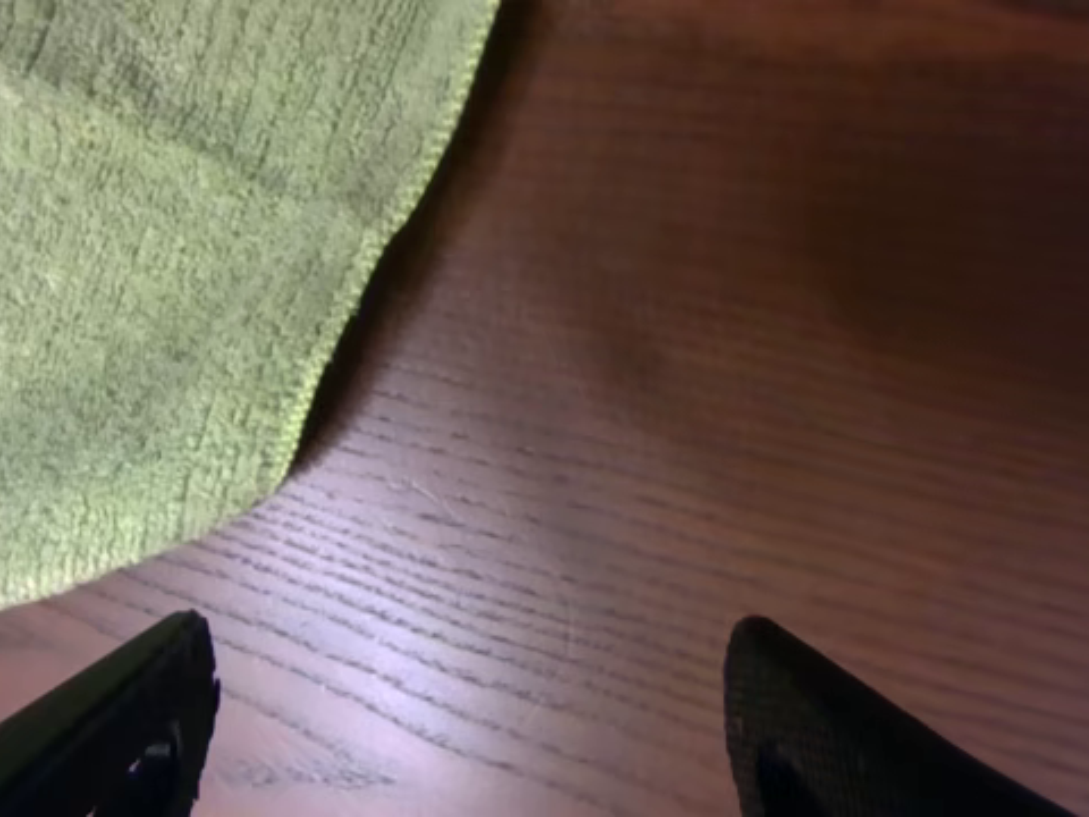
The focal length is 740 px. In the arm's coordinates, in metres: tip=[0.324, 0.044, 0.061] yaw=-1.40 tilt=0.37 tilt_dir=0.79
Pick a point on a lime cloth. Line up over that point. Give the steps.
Lime cloth: pixel (85, 191)
Going straight down, the gripper lands at: (537, 518)
Offset right in the image ≈ -0.113 m
Offset up in the image ≈ 0.075 m
Image right, in the arm's axes = (cos(yaw), sin(yaw)) = (cos(-1.40), sin(-1.40)) = (0.170, -0.985)
Image up, in the arm's axes = (-sin(yaw), cos(yaw)) = (0.985, 0.170)
Move = offset right · image right + offset up · image up = -0.113 · (0.170, -0.985) + 0.075 · (0.985, 0.170) = (0.055, 0.124) m
Goal = tip + move = (0.324, 0.044) + (0.055, 0.124) = (0.379, 0.168) m
Distance to move = √(0.055² + 0.124²) = 0.136 m
Already lined up (within 0.02 m)? 0.136 ≥ 0.02, so no
